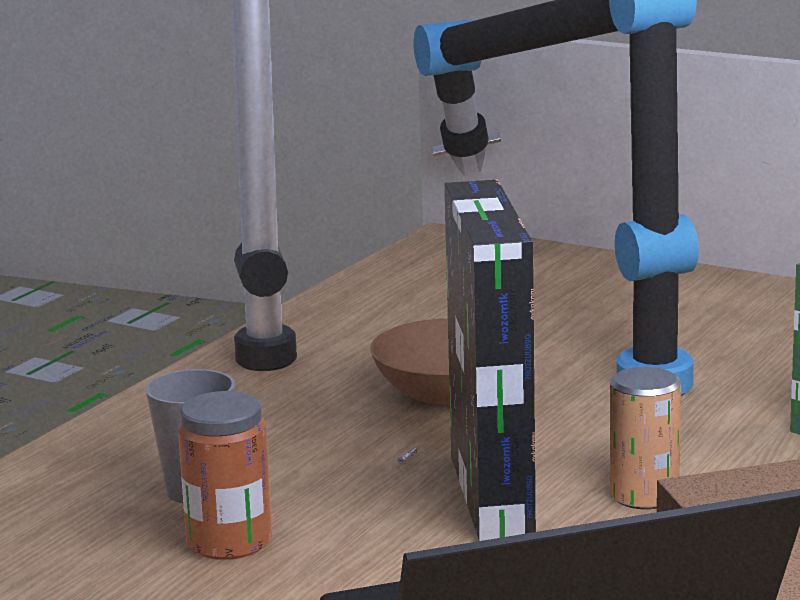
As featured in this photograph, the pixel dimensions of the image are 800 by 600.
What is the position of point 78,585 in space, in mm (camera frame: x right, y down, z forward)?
(-286, 254, 1806)

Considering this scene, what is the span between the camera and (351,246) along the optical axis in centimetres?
485.2

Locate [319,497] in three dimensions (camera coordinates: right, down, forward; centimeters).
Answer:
(-7.8, 19.1, 196.1)

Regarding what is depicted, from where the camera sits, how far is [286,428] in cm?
212.1

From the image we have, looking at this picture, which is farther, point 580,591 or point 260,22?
point 260,22

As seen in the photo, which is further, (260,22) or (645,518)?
(260,22)

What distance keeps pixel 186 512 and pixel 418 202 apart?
2939mm

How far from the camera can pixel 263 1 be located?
2.151 m

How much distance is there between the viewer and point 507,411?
5.959 feet

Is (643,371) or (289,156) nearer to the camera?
(643,371)

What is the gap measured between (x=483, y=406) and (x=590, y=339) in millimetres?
545

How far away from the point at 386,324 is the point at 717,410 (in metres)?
0.452

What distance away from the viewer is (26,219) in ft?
17.036

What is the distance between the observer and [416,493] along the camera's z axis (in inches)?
77.28

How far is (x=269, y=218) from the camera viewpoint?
2230 mm

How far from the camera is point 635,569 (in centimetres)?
151.3

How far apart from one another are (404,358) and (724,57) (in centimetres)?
58.1
